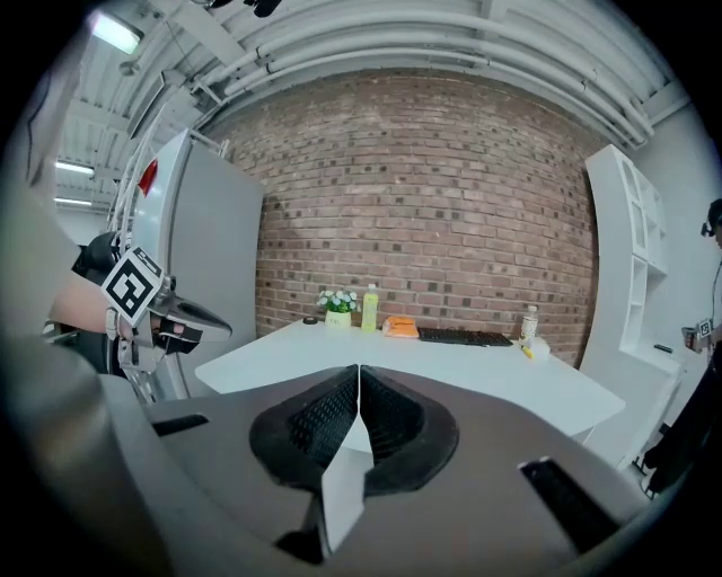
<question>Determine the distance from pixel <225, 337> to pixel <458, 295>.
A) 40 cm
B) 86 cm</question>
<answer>B)</answer>
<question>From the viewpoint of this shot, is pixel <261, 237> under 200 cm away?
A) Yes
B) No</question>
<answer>A)</answer>
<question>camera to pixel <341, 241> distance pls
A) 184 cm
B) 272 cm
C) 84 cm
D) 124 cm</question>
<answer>C)</answer>
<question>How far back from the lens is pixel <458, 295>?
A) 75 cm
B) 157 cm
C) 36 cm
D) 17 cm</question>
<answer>A)</answer>
